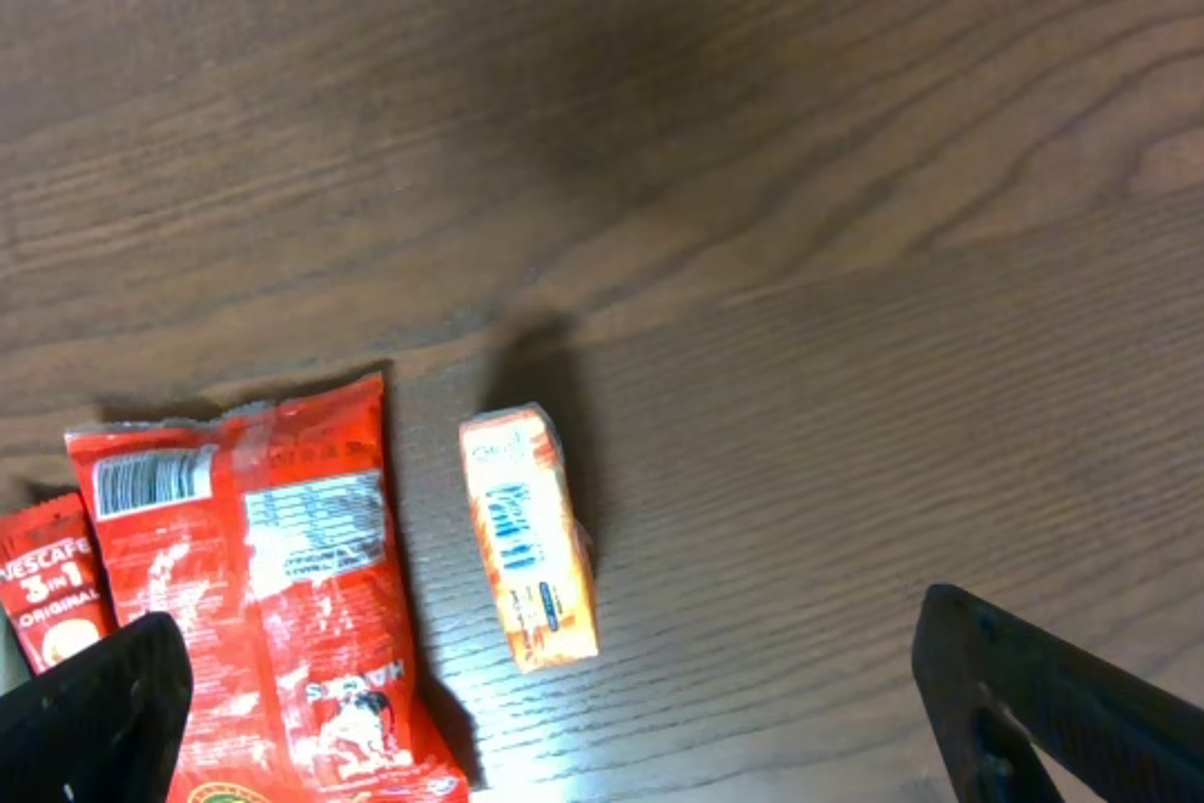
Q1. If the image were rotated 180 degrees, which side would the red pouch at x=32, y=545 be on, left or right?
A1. Right

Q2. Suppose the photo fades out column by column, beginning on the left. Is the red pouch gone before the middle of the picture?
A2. Yes

